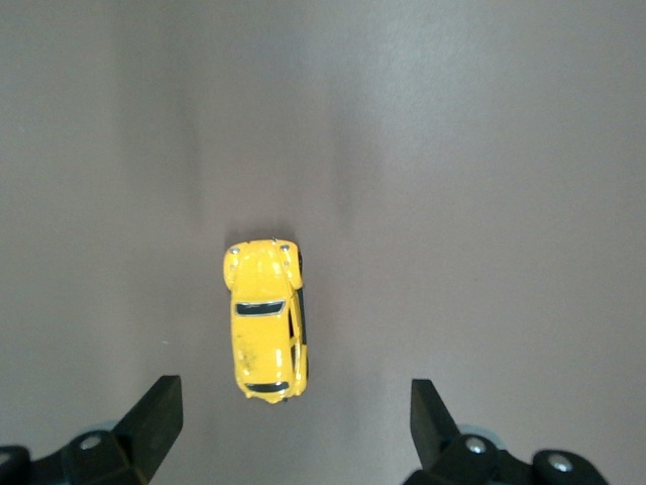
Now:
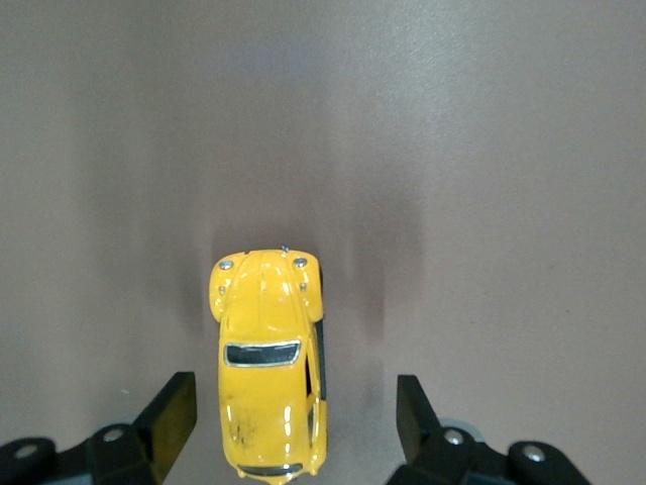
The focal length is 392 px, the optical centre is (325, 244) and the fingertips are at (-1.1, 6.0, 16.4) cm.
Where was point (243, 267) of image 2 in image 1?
[246, 252]
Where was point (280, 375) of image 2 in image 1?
[271, 321]
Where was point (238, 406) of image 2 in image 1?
[244, 342]
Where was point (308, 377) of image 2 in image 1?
[290, 324]
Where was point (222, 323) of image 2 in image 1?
[233, 290]
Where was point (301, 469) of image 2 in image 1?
[288, 387]
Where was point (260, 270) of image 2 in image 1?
[258, 253]
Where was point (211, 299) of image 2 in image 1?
[225, 274]
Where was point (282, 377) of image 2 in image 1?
[273, 323]
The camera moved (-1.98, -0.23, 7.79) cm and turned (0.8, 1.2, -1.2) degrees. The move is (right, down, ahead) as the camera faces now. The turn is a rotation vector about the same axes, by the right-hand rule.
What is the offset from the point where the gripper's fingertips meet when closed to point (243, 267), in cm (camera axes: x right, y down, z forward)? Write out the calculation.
Match in image 1: (246, 252)
Lens distortion: small
Corrected for the turn = (246, 252) rotated by (-0.8, -1.2, 1.2) degrees = (237, 256)
Disparity in y = 256 - 267 = -11 px
Pixels from centre = 256 - 244 = 12 px
Depth = (focal length * move down - pixels from centre * move ahead) / disparity = (392 * (-0.23) - 12 * 7.79) / (-11) = (-90.16 - 93.48) / (-11) = -183.64 / (-11) = 16.7 cm
Right of the camera = (x - centre x) * depth / focal length = (243 - 325) * 16.7 / 392 = -3.5 cm
Down from the camera = (y - centre y) * depth / focal length = (267 - 244) * 16.7 / 392 = 1.0 cm
From the fingertips = (right, down, depth) - fingertips = (-3.5, 1.0, 16.7) - (-1.1, 6.0, 16.4) = (-2.4, -5.0, 0.3) cm
Between the fingers? no
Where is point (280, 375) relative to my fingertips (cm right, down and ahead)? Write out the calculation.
Match in image 1: (271, 321)
Lens distortion: small
Corrected for the turn = (271, 321) rotated by (-0.8, -1.2, 1.2) degrees = (261, 326)
Disparity in y = 326 - 375 = -49 px
Pixels from centre = 326 - 244 = 82 px
Depth = (focal length * move down - pixels from centre * move ahead) / disparity = (392 * (-0.23) - 82 * 7.79) / (-49) = (-90.16 - 638.78) / (-49) = -728.94 / (-49) = 14.9 cm
Right of the camera = (x - centre x) * depth / focal length = (280 - 325) * 14.9 / 392 = -1.7 cm
Down from the camera = (y - centre y) * depth / focal length = (375 - 244) * 14.9 / 392 = 5.0 cm
From the fingertips = (right, down, depth) - fingertips = (-1.7, 5.0, 14.9) - (-1.1, 6.0, 16.4) = (-0.6, -1.0, -1.5) cm
Between the fingers? maybe
